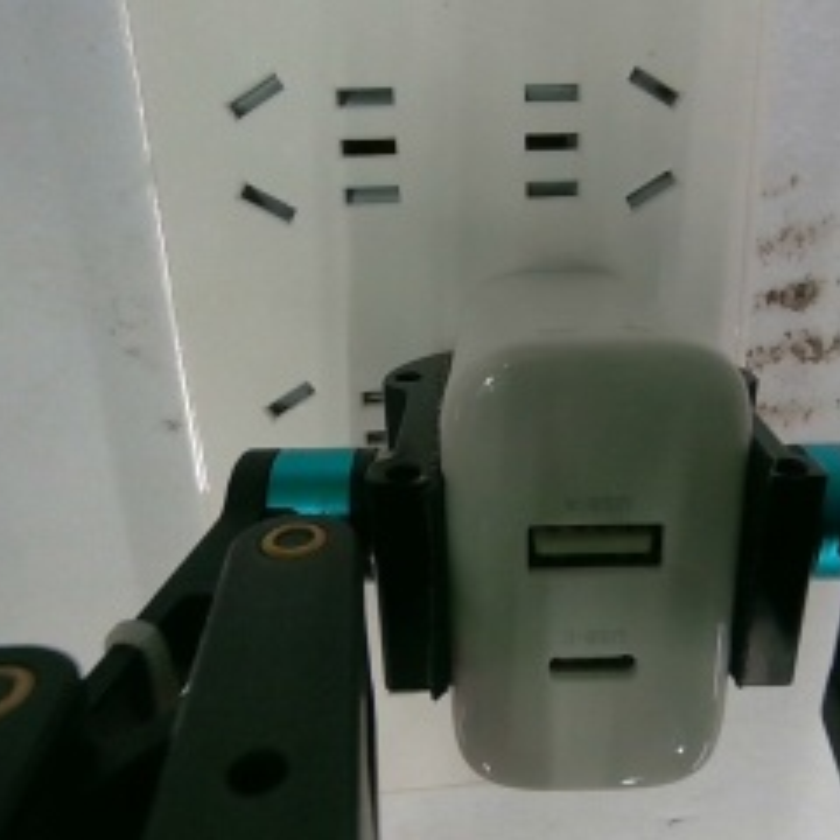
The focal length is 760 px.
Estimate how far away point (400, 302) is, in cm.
11.0
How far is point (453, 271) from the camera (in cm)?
10.9
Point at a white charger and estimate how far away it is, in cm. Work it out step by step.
Pixel: (582, 579)
Endpoints: (449, 561), (736, 561)
Apparent span = 736 - 449 = 287 px
Physical span ≈ 3.1 cm
Distance from the camera = focal length · physical span / apparent span = 760 · 3.1 / 287 = 8.2 cm
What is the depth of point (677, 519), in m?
0.080
